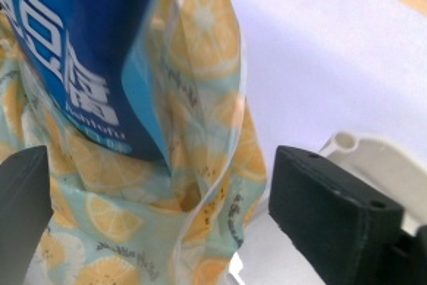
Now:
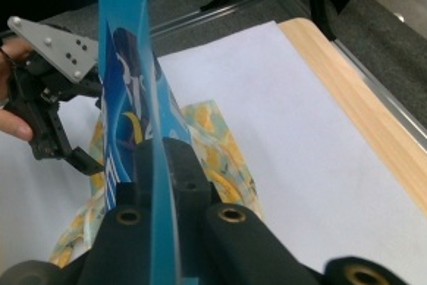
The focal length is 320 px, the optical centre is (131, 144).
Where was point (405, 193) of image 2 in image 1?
[400, 2]
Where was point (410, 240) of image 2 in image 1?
[422, 48]
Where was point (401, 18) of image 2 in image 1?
out of view
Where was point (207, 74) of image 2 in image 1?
out of view
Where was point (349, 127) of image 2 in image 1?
out of view
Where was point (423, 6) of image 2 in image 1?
out of view
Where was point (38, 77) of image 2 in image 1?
out of view
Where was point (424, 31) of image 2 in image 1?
out of view
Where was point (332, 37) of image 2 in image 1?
out of view
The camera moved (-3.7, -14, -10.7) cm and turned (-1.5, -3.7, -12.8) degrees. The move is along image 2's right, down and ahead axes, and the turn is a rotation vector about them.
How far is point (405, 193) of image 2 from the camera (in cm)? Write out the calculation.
In image 1: (400, 2)
Lens distortion: small
With the camera's turn undone = (400, 2) rotated by (1.5, 3.7, 12.8) degrees = (469, 53)
Shift in y = 53 - 193 = -140 px
Pixels from centre = 53 - 144 = -91 px
Depth = (focal length * move down - pixels from centre * move ahead) / shift = (320 * (-14) - (-91) * (-10.7)) / (-140) = (-4480 - 973.7) / (-140) = -5453.7 / (-140) = 39.0 cm
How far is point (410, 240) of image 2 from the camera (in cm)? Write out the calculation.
In image 1: (422, 48)
Lens distortion: small
With the camera's turn undone = (422, 48) rotated by (1.5, 3.7, 12.8) degrees = (480, 107)
Shift in y = 107 - 240 = -133 px
Pixels from centre = 107 - 144 = -37 px
Depth = (focal length * move down - pixels from centre * move ahead) / shift = (320 * (-14) - (-37) * (-10.7)) / (-133) = (-4480 - 395.9) / (-133) = -4875.9 / (-133) = 36.7 cm
